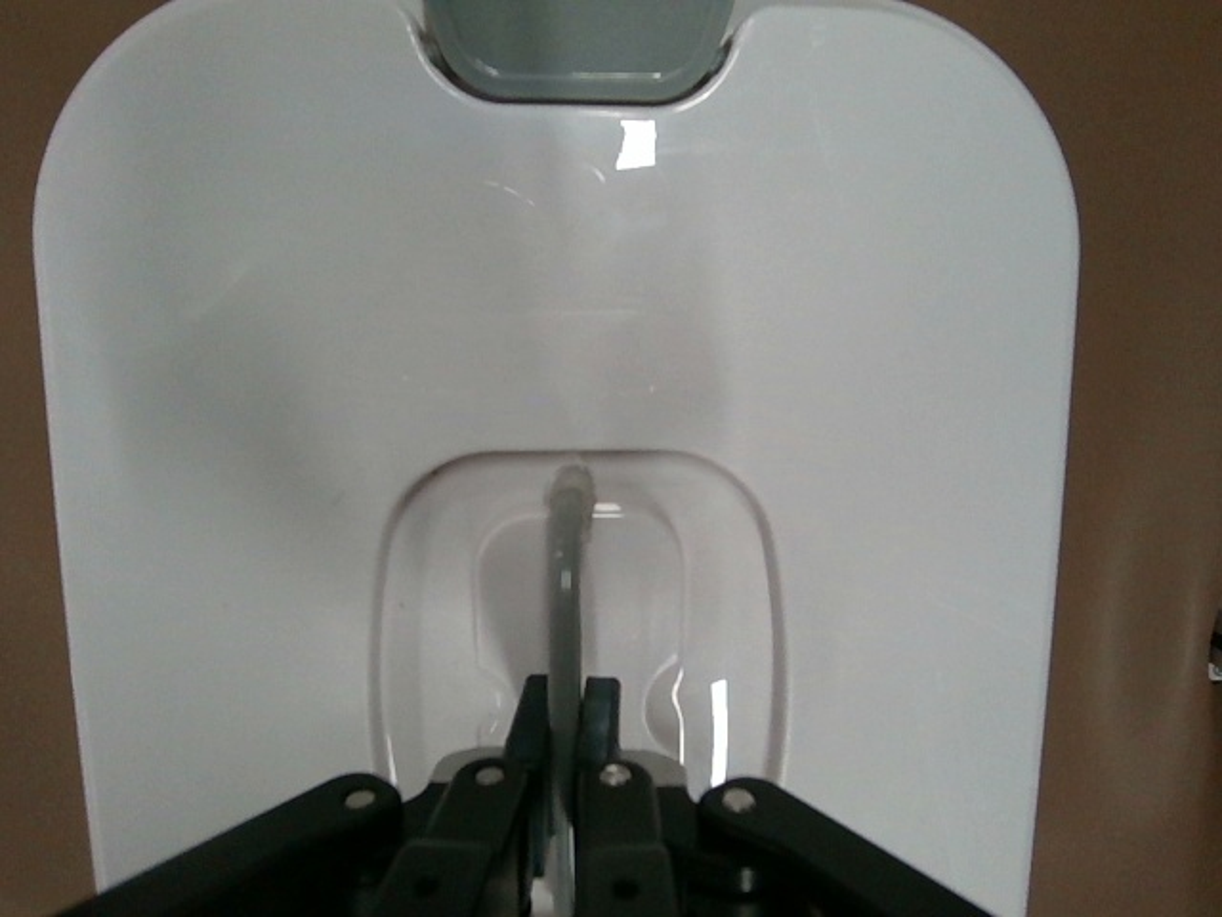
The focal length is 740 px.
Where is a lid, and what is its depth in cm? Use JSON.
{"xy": [287, 383], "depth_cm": 16.3}
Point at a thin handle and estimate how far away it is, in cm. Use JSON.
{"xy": [564, 574], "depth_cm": 15.9}
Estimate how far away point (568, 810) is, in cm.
13.7
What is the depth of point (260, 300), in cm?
16.0
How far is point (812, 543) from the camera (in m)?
0.169
